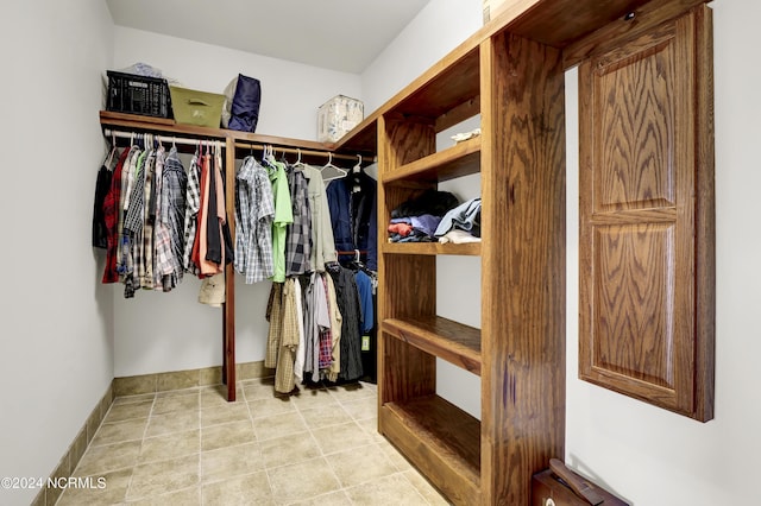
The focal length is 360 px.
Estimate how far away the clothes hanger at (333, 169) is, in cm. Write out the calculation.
Opposite edges: (328, 154), (347, 174)
True size ~ 24.0 cm
Size in pixels = sqrt((347 - 328)**2 + (174 - 154)**2) = 28 px
Depth = focal length * true size / size in pixels = 360 * 24.0 / 28 = 308.6 cm
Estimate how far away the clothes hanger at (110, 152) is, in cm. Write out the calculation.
Opposite edges: (111, 130), (110, 170)
True size ~ 25.2 cm
Size in pixels = sqrt((111 - 110)**2 + (170 - 130)**2) = 40 px
Depth = focal length * true size / size in pixels = 360 * 25.2 / 40 = 226.8 cm
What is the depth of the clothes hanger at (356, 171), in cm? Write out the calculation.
Opposite edges: (357, 154), (356, 192)
True size ~ 29.6 cm
Size in pixels = sqrt((357 - 356)**2 + (192 - 154)**2) = 38 px
Depth = focal length * true size / size in pixels = 360 * 29.6 / 38 = 280.4 cm
